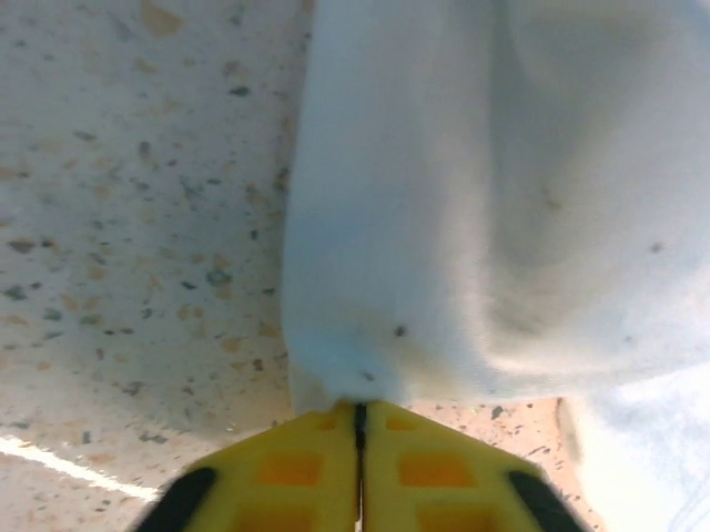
- is the surface at (x=156, y=36) closer than 95 millimetres to the camera
Write 1 for yes and 0 for no.
- 1
- Based on this photo, what's the distance between the surface at (x=313, y=313) and the surface at (x=519, y=99)? [millimeters] Write numbers in words.
- fifty-four millimetres
- The surface at (x=87, y=504) and the surface at (x=129, y=91): distance? [millimeters] Write numbers in words.
- eighty-two millimetres
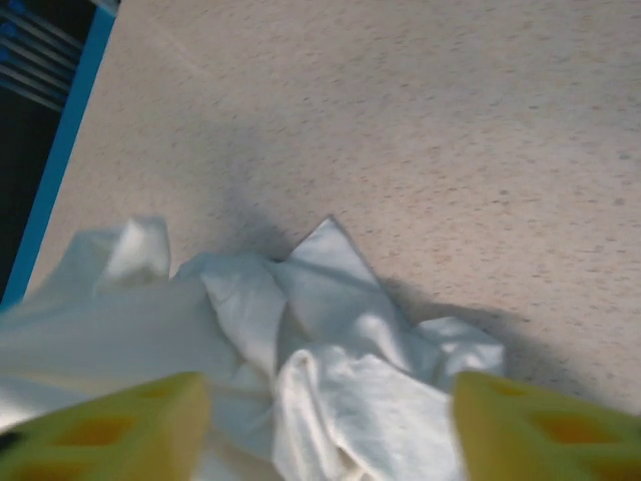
- is the surface at (x=300, y=322) closer than 200 millimetres to the camera
Write 1 for yes and 0 for no.
- 0
- Based on this photo, what's the distance between the surface at (x=300, y=322) and the surface at (x=285, y=154)? [millimeters] Write numbers in words.
- one hundred seventy-one millimetres
- The surface at (x=54, y=243) and the surface at (x=534, y=44): distance? [millimeters] Write numbers in words.
- six hundred twenty-six millimetres
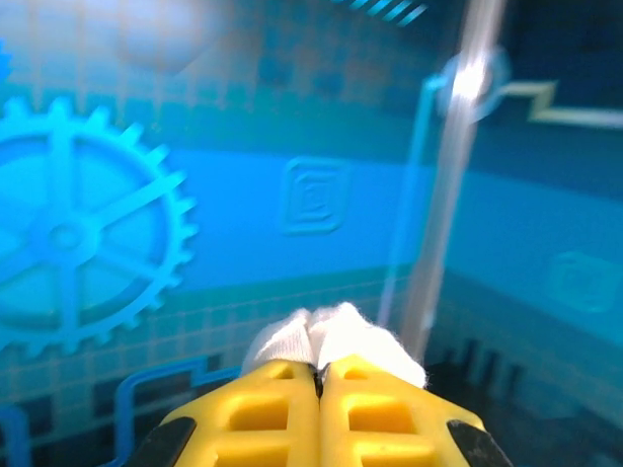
- is the surface at (x=326, y=98) closer than 400 millimetres to the camera
Write 1 for yes and 0 for no.
- 0
- Based on this photo, what's the distance between the surface at (x=290, y=130) and the surface at (x=534, y=406)? [millimeters] Write numbers in words.
- five hundred eighty-five millimetres
- The surface at (x=538, y=227) and the surface at (x=326, y=98): distance? [millimeters] Write numbers in words.
- three hundred eighty-one millimetres
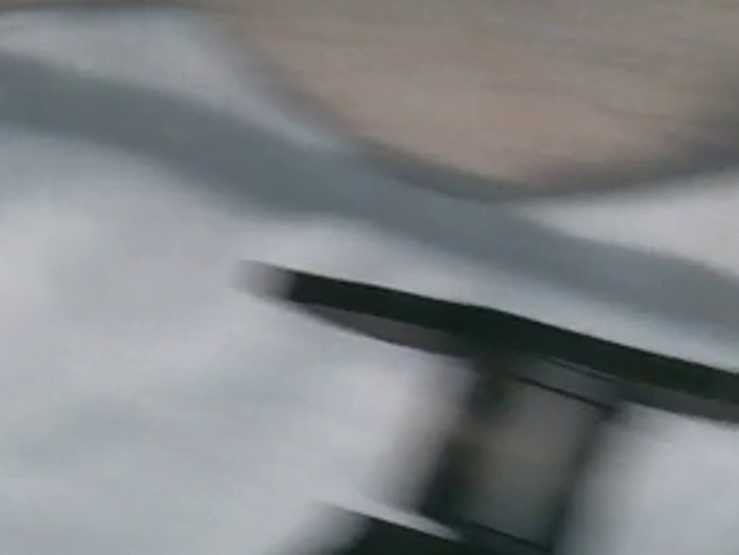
- is the surface at (x=65, y=360) closer than 100 millimetres to the camera
Write 1 for yes and 0 for no.
- 0
- Based on this photo, what's the distance between the surface at (x=65, y=360) and the surface at (x=164, y=46)? [millimeters] Write numbers in words.
- seventy-five millimetres
- The surface at (x=60, y=92) and the surface at (x=9, y=379): distance? [millimeters] Write numbers in words.
- sixty-seven millimetres
